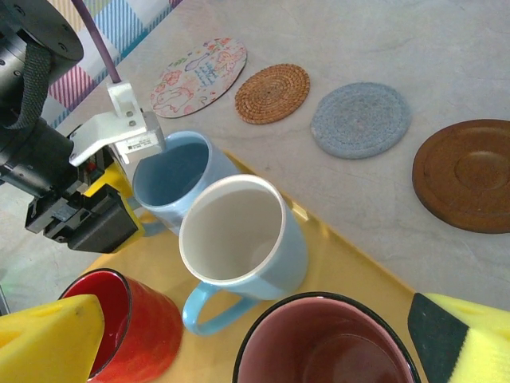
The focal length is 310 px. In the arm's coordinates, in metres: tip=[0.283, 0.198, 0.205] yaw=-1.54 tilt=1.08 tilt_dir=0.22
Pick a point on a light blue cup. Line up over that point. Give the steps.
Light blue cup: pixel (243, 245)
Where the gripper would land: (339, 363)
Gap right in the image: about -0.071 m
Gap up in the image: about 0.101 m
Image right, in the arm's axes = (cos(yaw), sin(yaw)) = (cos(-1.54), sin(-1.54)) = (0.031, -1.000)
Image up, in the arm's axes = (-sin(yaw), cos(yaw)) = (1.000, 0.031)
Move = gap right * image right + gap up * image up = -0.071 * (0.031, -1.000) + 0.101 * (1.000, 0.031) = (0.099, 0.074) m
New position = tip + move = (0.283, 0.198) + (0.099, 0.074) = (0.382, 0.272) m
Length of the move = sqrt(0.099^2 + 0.074^2) = 0.124 m
Lined up already (within 0.02 m)? 0.124 >= 0.02, so no
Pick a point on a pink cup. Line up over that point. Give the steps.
Pink cup: pixel (315, 337)
Where the gripper would land: (339, 363)
Gap right in the image: about -0.012 m
Gap up in the image: about 0.017 m
Image right, in the arm's axes = (cos(yaw), sin(yaw)) = (cos(-1.54), sin(-1.54)) = (0.031, -1.000)
Image up, in the arm's axes = (-sin(yaw), cos(yaw)) = (1.000, 0.031)
Move = gap right * image right + gap up * image up = -0.012 * (0.031, -1.000) + 0.017 * (1.000, 0.031) = (0.017, 0.013) m
New position = tip + move = (0.283, 0.198) + (0.017, 0.013) = (0.300, 0.211) m
Length of the move = sqrt(0.017^2 + 0.013^2) = 0.021 m
Lined up already (within 0.02 m)? 0.021 >= 0.02, so no
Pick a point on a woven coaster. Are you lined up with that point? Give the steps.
Woven coaster: pixel (275, 91)
Where the gripper would land: (339, 363)
Gap right in the image: about -0.033 m
Gap up in the image: about 0.327 m
Image right, in the arm's axes = (cos(yaw), sin(yaw)) = (cos(-1.54), sin(-1.54)) = (0.031, -1.000)
Image up, in the arm's axes = (-sin(yaw), cos(yaw)) = (1.000, 0.031)
Move = gap right * image right + gap up * image up = -0.033 * (0.031, -1.000) + 0.327 * (1.000, 0.031) = (0.326, 0.043) m
New position = tip + move = (0.283, 0.198) + (0.326, 0.043) = (0.609, 0.241) m
Length of the move = sqrt(0.326^2 + 0.043^2) = 0.329 m
Lined up (within 0.02 m)? 0.329 >= 0.02, so no
